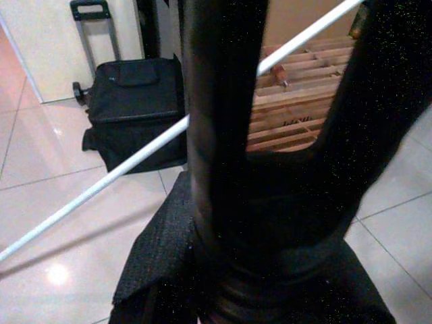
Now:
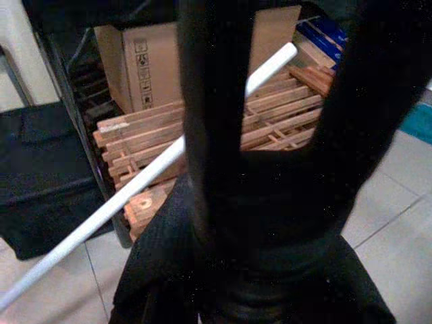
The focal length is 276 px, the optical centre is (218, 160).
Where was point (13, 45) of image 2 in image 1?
[116, 9]
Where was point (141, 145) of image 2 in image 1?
hidden
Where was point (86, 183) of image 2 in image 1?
[171, 115]
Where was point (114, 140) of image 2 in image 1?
hidden
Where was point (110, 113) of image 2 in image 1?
hidden
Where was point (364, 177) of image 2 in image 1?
on the gripper
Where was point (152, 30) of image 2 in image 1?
out of view
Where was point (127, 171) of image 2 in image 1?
hidden
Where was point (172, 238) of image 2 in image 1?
on the gripper
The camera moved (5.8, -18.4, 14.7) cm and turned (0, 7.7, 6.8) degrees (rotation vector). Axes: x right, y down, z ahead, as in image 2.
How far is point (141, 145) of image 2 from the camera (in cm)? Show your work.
In image 1: hidden, so can't triangulate
Depth ≈ 50.2 cm
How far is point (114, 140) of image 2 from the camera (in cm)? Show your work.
In image 1: hidden, so can't triangulate
Depth ≈ 51.9 cm
